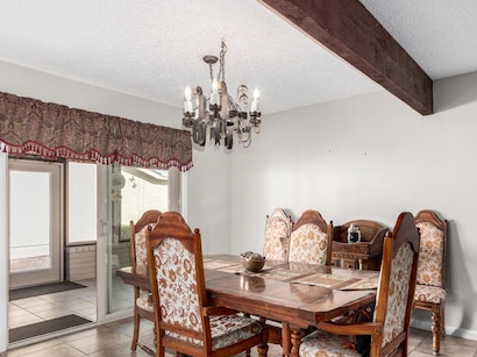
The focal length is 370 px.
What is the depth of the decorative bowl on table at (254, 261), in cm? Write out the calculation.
Edges: (241, 261), (265, 261)
Real span ≈ 17.0 cm
Apparent span = 265 - 241 = 24 px
Distance from the camera = focal length × real span / apparent span = 370 × 17.0 / 24 = 262.1 cm
